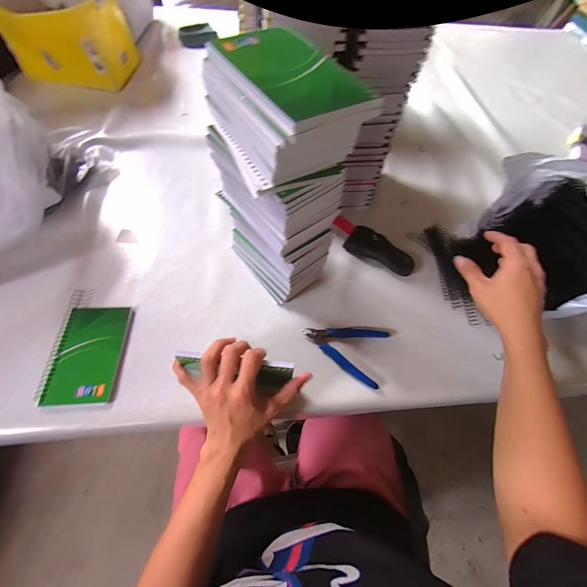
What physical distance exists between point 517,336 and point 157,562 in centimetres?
42.8

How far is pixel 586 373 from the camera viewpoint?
38.2 cm

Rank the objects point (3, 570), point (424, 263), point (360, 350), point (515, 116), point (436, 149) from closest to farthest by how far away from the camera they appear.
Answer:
point (360, 350) < point (424, 263) < point (436, 149) < point (515, 116) < point (3, 570)

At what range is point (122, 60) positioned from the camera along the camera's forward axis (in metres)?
0.616

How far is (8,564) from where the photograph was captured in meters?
0.817

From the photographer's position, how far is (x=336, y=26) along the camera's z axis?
0.936 ft

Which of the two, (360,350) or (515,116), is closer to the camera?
(360,350)

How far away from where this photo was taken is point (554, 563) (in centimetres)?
21.2

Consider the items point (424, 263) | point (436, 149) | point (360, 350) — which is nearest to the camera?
point (360, 350)

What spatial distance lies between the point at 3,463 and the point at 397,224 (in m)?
1.436

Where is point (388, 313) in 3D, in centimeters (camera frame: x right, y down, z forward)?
(14.9, 3.1, 41.6)

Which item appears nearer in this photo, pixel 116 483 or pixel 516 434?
pixel 516 434

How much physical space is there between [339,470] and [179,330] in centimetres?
33.6

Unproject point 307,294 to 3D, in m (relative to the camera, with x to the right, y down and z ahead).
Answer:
(0.023, 0.001, 0.419)

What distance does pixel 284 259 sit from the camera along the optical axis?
32.7cm

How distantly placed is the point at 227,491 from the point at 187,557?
0.198 feet

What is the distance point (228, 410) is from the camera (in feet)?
0.901

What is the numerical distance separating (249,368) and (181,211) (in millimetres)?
351

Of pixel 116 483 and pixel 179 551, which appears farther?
pixel 116 483

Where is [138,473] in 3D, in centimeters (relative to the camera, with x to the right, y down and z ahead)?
(-57.5, 66.7, 98.1)

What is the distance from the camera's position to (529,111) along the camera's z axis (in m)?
0.695

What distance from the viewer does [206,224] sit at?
1.554 feet

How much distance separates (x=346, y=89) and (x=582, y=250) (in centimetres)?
42.1
